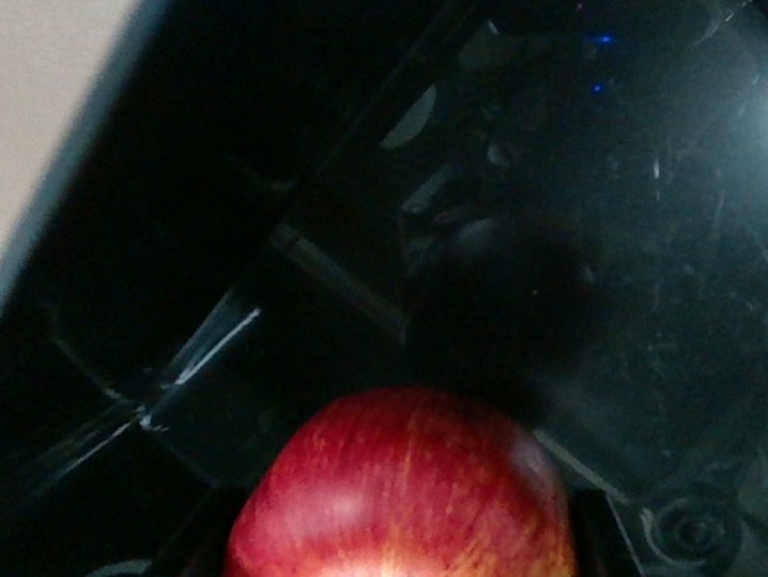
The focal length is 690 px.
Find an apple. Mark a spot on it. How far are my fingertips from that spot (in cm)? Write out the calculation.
Where the fingertips would meet: at (408, 542), depth: about 16.4 cm
Apple: at (400, 568), depth: about 11.6 cm
Ahead = object depth - fingertip depth = 11.6 - 16.4 = -4.8 cm
Right of the fingertips: about 0.2 cm
Down from the fingertips: about -1.4 cm
Straight-line distance = sqrt(ahead^2 + right^2 + down^2) = sqrt((-4.8)^2 + 0.2^2 + (-1.4)^2) = 5.0 cm
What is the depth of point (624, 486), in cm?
19.8
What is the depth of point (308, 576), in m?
0.12
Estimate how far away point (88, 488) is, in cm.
20.2
